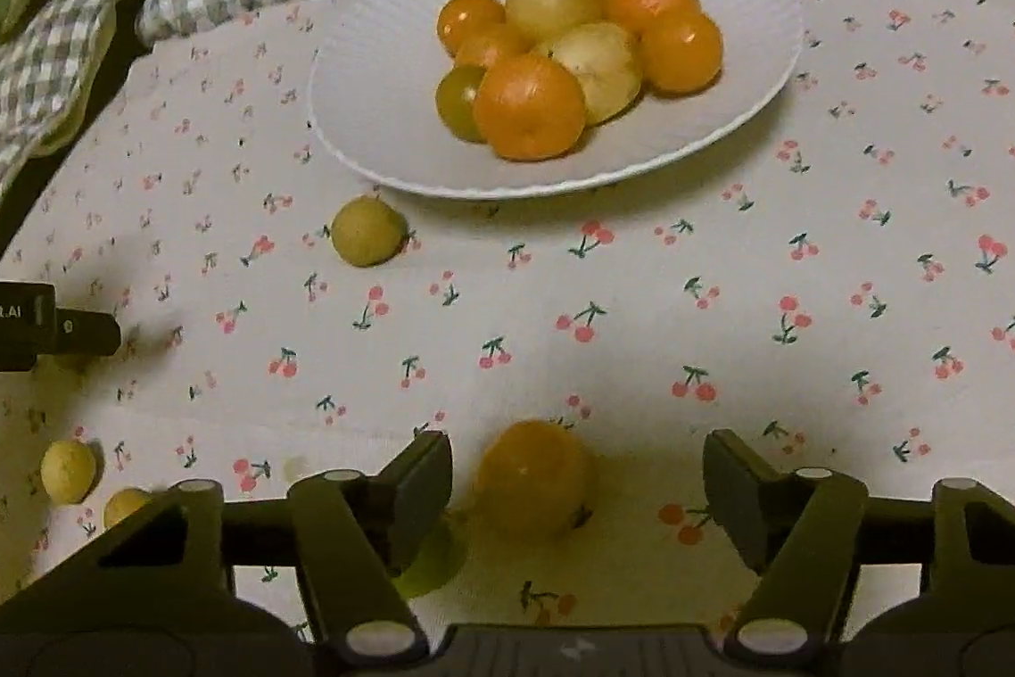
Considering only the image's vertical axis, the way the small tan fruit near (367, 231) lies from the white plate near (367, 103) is down.
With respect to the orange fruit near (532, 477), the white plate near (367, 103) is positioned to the left in the frame.
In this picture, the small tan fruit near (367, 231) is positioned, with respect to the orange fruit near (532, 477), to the left.
